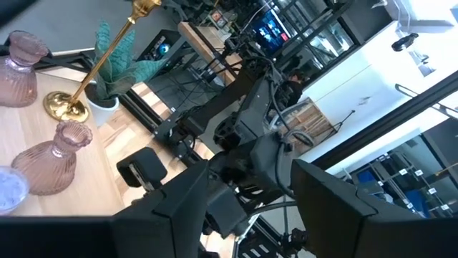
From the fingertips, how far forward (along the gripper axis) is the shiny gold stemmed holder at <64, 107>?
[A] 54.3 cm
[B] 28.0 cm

B

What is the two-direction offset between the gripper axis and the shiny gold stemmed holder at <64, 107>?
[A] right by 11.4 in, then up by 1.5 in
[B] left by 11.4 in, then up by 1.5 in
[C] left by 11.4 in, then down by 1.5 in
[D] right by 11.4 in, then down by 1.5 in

C

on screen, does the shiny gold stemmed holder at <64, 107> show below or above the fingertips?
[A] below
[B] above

B

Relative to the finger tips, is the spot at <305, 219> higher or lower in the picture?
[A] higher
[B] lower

B

